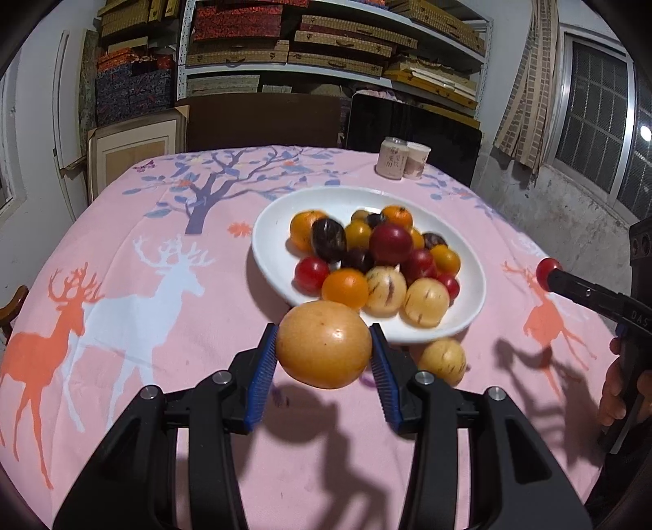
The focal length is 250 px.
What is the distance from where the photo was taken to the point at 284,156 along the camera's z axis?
0.548 meters

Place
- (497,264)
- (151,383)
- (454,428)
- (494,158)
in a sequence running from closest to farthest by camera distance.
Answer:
(454,428), (151,383), (497,264), (494,158)

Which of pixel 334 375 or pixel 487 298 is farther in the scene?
pixel 487 298

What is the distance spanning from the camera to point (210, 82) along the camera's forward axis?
3.145 ft

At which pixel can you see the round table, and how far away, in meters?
(122, 253), 0.222 meters

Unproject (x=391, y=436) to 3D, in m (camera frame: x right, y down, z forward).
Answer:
(0.047, 0.114, 0.138)

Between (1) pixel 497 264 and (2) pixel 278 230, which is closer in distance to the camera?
(2) pixel 278 230

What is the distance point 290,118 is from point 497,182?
142.9 cm

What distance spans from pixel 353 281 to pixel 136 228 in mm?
287

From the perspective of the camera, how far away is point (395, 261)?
0.215 m

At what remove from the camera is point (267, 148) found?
22.88 inches

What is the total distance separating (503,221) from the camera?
45.1 cm

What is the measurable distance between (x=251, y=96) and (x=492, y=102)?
64.30 inches

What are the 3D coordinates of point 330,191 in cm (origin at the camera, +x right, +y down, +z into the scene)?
(1.2, -10.8, 34.2)

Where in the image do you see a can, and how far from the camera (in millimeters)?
[392,158], 506 millimeters

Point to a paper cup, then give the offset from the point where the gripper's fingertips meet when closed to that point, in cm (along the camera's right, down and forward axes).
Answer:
(417, 161), offset (22.7, -29.1, 40.1)

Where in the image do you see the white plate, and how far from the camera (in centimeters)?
(269,228), 26.5 centimeters

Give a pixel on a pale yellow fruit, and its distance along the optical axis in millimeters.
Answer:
(442,361), 151 millimeters

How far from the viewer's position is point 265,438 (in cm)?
12.9

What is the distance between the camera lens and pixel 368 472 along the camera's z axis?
0.385 ft

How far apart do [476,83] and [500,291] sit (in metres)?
1.814

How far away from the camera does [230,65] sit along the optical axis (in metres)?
0.906

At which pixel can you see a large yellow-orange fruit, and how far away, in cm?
(324, 345), 9.8 cm
